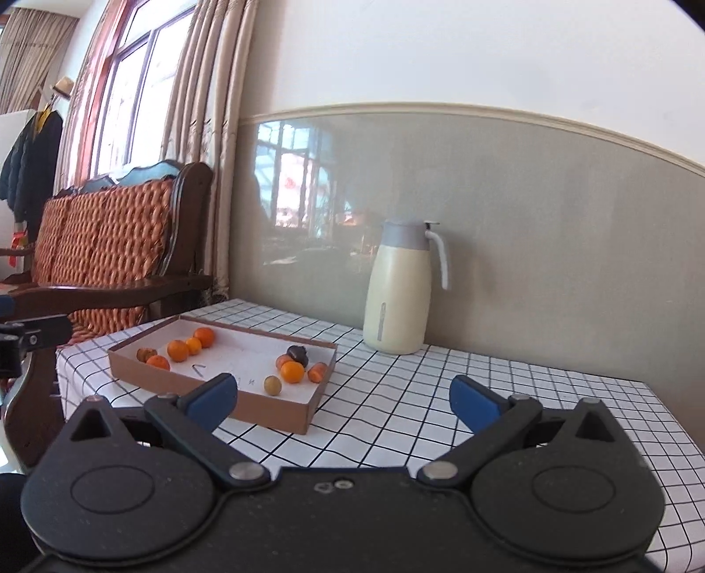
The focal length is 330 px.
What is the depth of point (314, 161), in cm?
82.6
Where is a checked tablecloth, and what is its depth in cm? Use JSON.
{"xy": [441, 397], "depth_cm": 50.6}
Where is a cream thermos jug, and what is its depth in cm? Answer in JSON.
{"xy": [399, 304], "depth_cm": 64.3}
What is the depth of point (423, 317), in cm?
66.6
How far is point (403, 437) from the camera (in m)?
0.40
